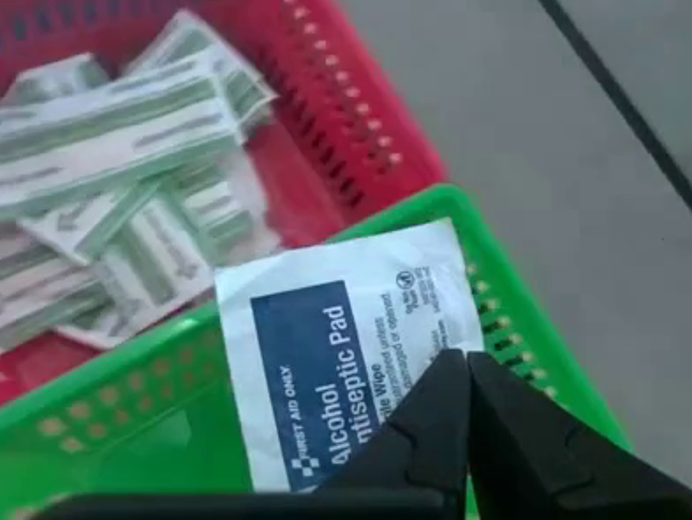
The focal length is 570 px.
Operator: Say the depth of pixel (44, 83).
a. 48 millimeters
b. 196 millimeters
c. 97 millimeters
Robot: b
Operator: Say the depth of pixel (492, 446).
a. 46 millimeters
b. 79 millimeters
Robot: b
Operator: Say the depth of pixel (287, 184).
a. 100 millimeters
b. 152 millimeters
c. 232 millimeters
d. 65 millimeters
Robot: c
